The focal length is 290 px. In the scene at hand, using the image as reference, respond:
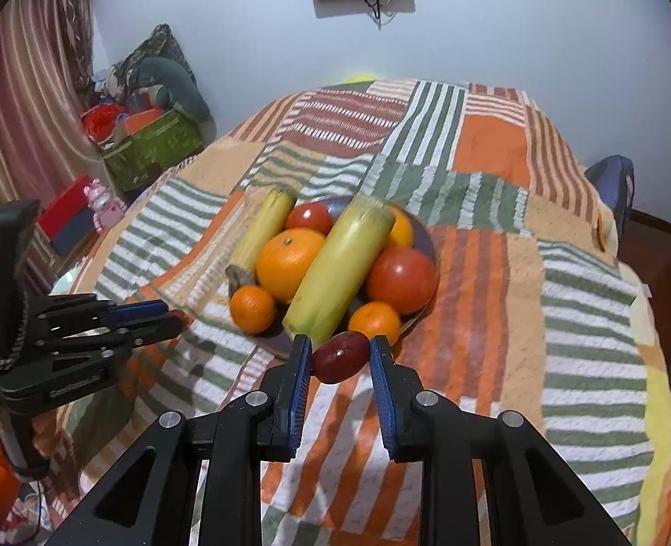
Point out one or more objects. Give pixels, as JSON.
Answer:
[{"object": "striped curtain", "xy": [18, 107]}]

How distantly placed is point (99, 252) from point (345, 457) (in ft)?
1.368

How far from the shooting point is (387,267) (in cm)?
18.9

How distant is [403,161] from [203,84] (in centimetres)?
143.2

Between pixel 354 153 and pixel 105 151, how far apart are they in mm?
1522

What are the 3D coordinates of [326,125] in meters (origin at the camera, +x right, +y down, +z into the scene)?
(-0.014, -0.238, 0.419)

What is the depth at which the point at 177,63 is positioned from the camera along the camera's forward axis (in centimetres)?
101.7

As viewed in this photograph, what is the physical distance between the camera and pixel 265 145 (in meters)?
0.430

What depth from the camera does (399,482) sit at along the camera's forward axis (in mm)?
126

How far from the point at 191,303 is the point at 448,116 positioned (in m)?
0.472

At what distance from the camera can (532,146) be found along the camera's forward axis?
34.4 cm

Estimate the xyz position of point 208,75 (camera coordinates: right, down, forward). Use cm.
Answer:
(-67.3, -104.2, 113.4)

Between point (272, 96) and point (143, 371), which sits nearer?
point (143, 371)

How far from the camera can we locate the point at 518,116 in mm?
383

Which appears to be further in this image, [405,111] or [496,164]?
[405,111]

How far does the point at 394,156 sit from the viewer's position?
1.222ft

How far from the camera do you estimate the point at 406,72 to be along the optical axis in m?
0.959

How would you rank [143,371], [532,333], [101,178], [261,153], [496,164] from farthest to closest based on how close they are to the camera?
1. [101,178]
2. [261,153]
3. [496,164]
4. [143,371]
5. [532,333]
